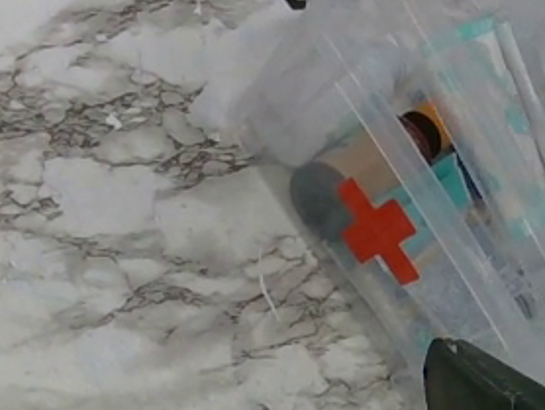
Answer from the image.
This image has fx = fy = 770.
closer: the surface at x=377, y=403 or the surface at x=445, y=32: the surface at x=445, y=32
the surface at x=71, y=175 depth estimate: 0.381m
the surface at x=146, y=114 camera distance: 0.406m
depth to the surface at x=30, y=140: 0.378m
depth at the surface at x=189, y=228: 0.397m
